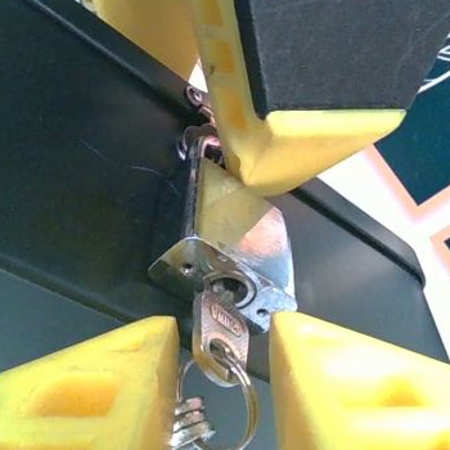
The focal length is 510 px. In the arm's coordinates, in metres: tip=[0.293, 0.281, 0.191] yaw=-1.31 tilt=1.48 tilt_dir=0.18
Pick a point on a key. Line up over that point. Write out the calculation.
Key: at (212, 322)
Spot straight below the gripper: (218, 341)
Error right in the image ≈ -0.002 m
Error up in the image ≈ 0.004 m
Image right, in the arm's axes = (cos(yaw), sin(yaw)) = (cos(-1.31), sin(-1.31)) = (0.258, -0.966)
Image up, in the arm's axes = (-sin(yaw), cos(yaw)) = (0.966, 0.258)
Move = error right · image right + error up · image up = -0.002 · (0.258, -0.966) + 0.004 · (0.966, 0.258) = (0.003, 0.003) m
Goal = tip + move = (0.293, 0.281) + (0.003, 0.003) = (0.296, 0.284) m
Length of the move = √(0.003² + 0.003²) = 0.004 m
Lined up to begin with (within 0.02 m)? 0.004 < 0.02, so yes
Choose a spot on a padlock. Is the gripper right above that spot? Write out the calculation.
Padlock: at (235, 232)
Spot straight below the gripper: (218, 341)
Error right in the image ≈ -0.003 m
Error up in the image ≈ 0.021 m
Image right, in the arm's axes = (cos(yaw), sin(yaw)) = (cos(-1.31), sin(-1.31)) = (0.258, -0.966)
Image up, in the arm's axes = (-sin(yaw), cos(yaw)) = (0.966, 0.258)
Move = error right · image right + error up · image up = -0.003 · (0.258, -0.966) + 0.021 · (0.966, 0.258) = (0.020, 0.008) m
Goal = tip + move = (0.293, 0.281) + (0.020, 0.008) = (0.313, 0.289) m
Length of the move = √(0.020² + 0.008²) = 0.022 m
Lined up (within 0.02 m)? 0.022 ≥ 0.02, so no
